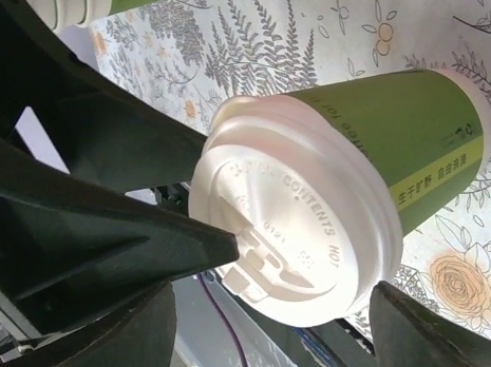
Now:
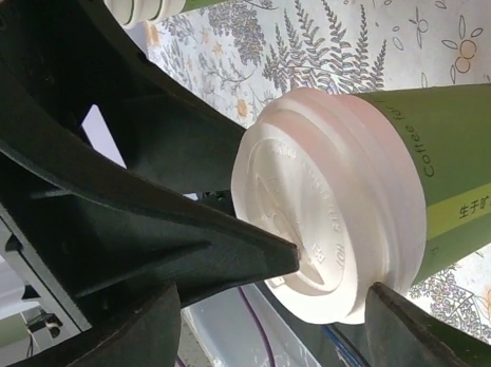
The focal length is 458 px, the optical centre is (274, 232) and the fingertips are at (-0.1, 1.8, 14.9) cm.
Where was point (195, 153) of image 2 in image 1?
[135, 150]
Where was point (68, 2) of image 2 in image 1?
out of view
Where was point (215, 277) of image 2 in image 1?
[158, 271]
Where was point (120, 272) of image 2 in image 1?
[60, 272]
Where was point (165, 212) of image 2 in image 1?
[98, 209]
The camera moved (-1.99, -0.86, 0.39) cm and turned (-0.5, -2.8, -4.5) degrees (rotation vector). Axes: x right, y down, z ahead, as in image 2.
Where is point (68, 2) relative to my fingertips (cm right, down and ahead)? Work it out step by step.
Match in image 1: out of view, so can't triangulate
Depth by eye: about 16.3 cm
Right of the camera = (x - centre x) * depth / focal length = (68 - 274) * 16.3 / 458 = -7.3 cm
Down from the camera = (y - centre y) * depth / focal length = (2 - 232) * 16.3 / 458 = -8.2 cm
Offset = (right, down, depth) - fingertips = (-7.3, -8.2, 16.3) - (-0.1, 1.8, 14.9) = (-7.2, -10.0, 1.4) cm
Between the fingers? no
